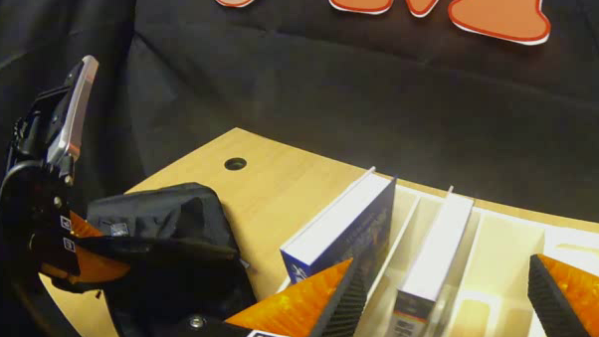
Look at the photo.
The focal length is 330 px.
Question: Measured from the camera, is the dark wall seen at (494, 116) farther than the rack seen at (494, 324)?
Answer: Yes

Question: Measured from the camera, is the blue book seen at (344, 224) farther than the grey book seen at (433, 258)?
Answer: Yes

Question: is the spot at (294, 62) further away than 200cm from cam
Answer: No

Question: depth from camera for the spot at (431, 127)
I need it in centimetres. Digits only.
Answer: 55.6

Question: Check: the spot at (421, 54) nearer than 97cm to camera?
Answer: Yes

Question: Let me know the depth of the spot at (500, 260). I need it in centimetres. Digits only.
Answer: 36.5

